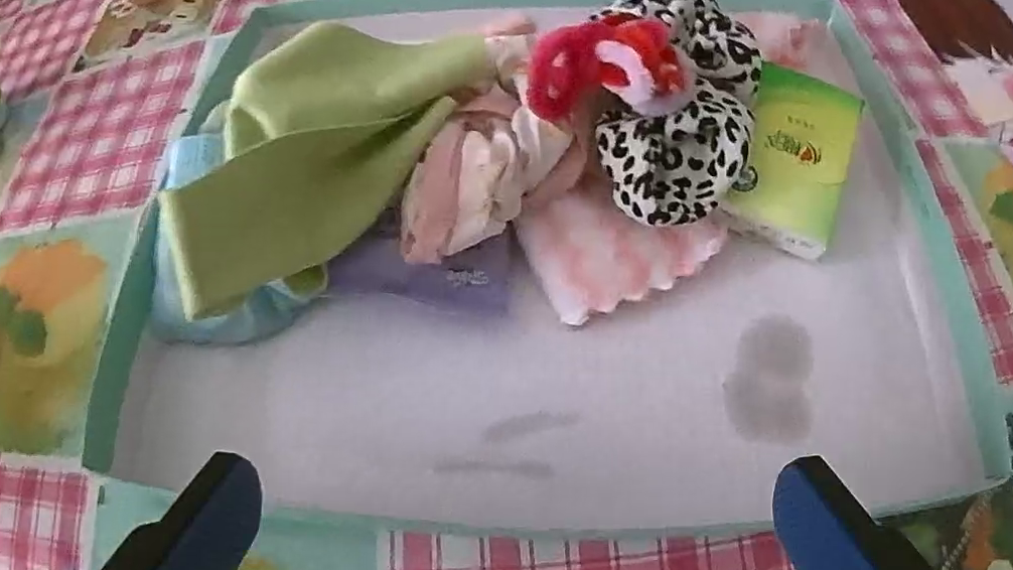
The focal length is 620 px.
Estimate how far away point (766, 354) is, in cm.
19.2
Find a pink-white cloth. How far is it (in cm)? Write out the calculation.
Pixel: (611, 261)
Edges: (597, 183), (650, 297)
Apparent size = sqrt((650 - 597)^2 + (297 - 183)^2) = 126 px
Real size: about 4.2 cm
Distance = focal length * real size / apparent size = 620 * 4.2 / 126 = 20.7 cm
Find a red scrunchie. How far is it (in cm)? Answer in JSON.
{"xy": [580, 59], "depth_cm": 17.1}
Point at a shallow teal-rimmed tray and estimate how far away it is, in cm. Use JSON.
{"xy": [907, 170], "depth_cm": 20.5}
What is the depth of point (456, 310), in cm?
19.2
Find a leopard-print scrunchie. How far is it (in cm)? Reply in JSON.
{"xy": [688, 132], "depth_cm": 17.8}
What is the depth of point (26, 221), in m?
0.252
